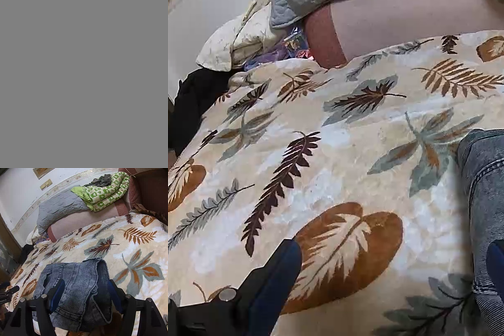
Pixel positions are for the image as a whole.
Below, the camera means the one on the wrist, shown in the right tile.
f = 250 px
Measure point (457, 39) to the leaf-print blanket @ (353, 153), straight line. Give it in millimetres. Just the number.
423

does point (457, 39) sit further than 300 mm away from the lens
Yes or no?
yes

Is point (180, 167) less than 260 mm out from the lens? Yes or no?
no

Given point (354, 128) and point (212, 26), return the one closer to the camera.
point (354, 128)

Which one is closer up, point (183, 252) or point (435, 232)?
point (435, 232)

